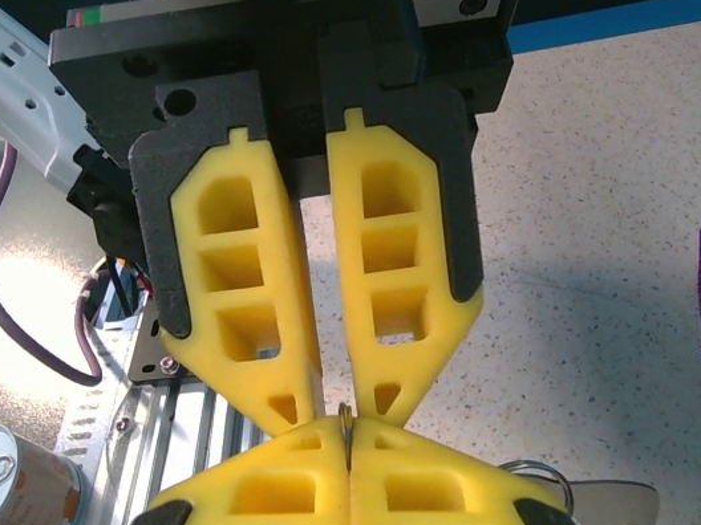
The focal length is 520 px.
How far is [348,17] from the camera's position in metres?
0.101

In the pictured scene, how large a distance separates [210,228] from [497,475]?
2.54 inches

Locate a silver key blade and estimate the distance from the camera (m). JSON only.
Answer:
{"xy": [614, 507], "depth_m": 0.282}

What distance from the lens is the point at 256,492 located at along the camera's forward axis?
0.072 meters

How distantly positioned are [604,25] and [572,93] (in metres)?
0.133

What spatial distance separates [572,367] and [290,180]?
27.2cm

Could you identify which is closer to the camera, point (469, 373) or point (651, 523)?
point (651, 523)

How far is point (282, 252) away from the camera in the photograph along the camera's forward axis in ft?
0.313

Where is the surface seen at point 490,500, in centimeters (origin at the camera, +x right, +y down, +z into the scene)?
(1.7, 2.9, 6.4)

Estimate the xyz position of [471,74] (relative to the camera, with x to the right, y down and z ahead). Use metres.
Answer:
(0.029, -0.046, 0.125)

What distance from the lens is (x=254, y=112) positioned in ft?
0.323

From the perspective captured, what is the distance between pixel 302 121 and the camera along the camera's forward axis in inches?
4.70

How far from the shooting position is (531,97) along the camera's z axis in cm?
50.1

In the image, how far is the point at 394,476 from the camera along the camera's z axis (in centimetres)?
7.1

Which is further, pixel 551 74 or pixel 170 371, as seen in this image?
pixel 551 74

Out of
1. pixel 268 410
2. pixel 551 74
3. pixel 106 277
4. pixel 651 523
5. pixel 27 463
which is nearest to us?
pixel 268 410

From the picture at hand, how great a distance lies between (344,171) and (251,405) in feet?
0.150

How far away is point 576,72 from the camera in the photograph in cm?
51.1
